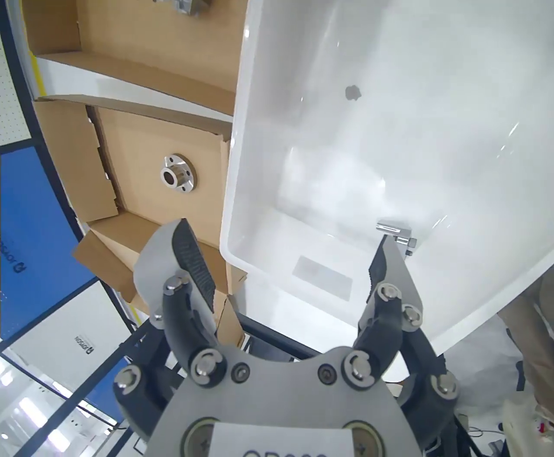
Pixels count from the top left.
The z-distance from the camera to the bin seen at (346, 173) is 207 millimeters.
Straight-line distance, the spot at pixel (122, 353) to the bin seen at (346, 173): 809 millimeters.
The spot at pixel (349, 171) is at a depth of 206 millimeters.
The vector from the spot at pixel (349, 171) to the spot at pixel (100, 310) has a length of 2723 millimeters.
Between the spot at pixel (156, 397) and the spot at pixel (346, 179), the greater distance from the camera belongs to the spot at pixel (346, 179).
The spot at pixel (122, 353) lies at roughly 611 millimeters from the camera.
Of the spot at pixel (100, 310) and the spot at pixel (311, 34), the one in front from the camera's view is the spot at pixel (311, 34).
